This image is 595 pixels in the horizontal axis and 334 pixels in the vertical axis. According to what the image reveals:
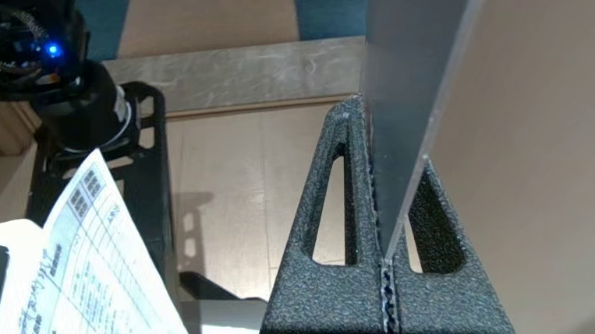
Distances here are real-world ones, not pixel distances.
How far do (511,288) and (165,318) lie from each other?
392 mm

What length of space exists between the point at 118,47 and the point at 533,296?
1.229 m

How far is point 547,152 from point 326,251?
67.9 centimetres

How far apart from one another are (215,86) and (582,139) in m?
1.001

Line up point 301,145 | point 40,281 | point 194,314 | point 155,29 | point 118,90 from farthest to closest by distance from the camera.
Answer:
point 155,29, point 301,145, point 194,314, point 118,90, point 40,281

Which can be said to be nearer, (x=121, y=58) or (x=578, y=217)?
(x=578, y=217)

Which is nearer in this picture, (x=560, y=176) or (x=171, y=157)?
(x=560, y=176)

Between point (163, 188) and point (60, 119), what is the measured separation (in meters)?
0.116

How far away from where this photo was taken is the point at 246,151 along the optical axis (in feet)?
3.853

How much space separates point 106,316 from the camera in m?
0.310

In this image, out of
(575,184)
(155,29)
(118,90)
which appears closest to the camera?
(575,184)

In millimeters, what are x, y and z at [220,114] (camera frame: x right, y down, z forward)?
(-186, -128, 1237)

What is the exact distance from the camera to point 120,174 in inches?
20.83

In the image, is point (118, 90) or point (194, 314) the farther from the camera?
point (194, 314)

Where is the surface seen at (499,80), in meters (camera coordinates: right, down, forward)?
(0.216, -0.092, 0.526)

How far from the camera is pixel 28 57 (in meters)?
0.419

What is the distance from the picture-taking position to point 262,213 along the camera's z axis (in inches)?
42.74

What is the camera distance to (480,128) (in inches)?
23.72

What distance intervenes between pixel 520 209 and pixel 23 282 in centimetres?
46.5

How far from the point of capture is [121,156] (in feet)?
1.768

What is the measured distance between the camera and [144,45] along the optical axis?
1.394 metres

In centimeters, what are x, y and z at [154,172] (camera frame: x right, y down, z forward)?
(-14.5, 0.5, 52.4)

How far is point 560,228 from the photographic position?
17.83 inches
